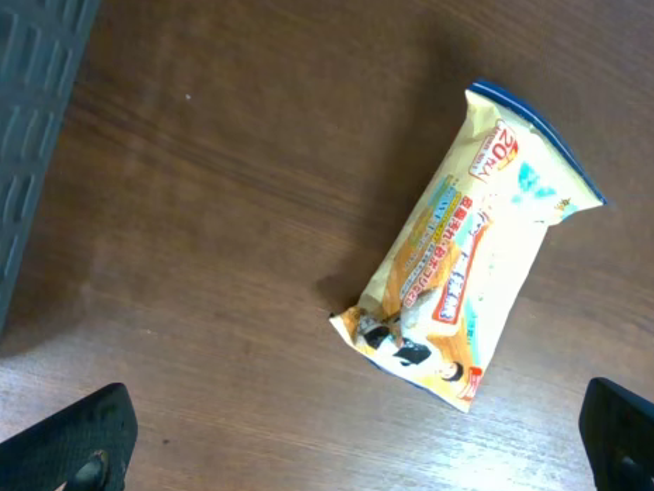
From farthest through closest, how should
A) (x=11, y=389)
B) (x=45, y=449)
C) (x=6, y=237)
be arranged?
(x=11, y=389), (x=6, y=237), (x=45, y=449)

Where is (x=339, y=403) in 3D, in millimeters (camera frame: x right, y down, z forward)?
(10, 123, 356)

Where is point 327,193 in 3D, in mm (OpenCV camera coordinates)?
(1, -37, 330)

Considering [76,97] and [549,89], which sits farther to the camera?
[549,89]

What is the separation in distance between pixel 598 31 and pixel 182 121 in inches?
12.33

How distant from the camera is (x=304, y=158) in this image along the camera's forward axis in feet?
1.06

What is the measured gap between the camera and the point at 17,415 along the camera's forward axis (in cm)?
33.5

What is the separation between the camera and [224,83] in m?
0.31

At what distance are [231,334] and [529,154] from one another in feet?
0.80

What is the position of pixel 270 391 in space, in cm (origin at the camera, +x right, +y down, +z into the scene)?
(-4.2, 11.1, 35.0)

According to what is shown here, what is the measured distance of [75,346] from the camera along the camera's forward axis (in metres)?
0.33

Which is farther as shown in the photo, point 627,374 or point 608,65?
point 627,374

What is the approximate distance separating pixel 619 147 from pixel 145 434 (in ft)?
1.40

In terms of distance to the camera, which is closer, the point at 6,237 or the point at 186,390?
the point at 6,237

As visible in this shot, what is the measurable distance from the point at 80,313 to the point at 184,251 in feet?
0.27

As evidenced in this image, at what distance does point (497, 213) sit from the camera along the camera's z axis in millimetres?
310

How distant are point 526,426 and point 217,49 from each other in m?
0.38

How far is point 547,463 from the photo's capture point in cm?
38.4

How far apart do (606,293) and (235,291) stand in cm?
30.1

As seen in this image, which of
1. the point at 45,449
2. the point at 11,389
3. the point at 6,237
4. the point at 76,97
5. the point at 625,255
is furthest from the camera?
the point at 625,255

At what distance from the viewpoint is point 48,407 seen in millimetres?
336

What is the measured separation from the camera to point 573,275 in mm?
358

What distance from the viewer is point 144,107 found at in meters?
0.31
